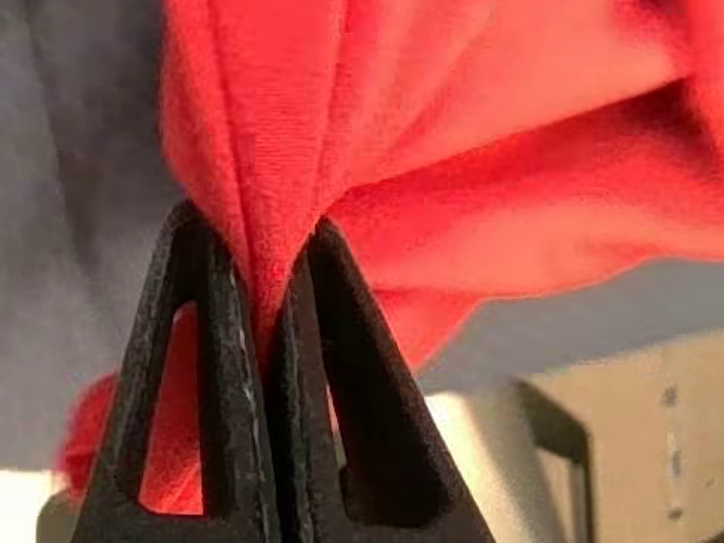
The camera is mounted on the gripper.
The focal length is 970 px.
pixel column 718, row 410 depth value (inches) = 44
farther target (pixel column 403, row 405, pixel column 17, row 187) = pixel column 17, row 187
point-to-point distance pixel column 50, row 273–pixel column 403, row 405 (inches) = 4
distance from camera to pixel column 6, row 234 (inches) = 7
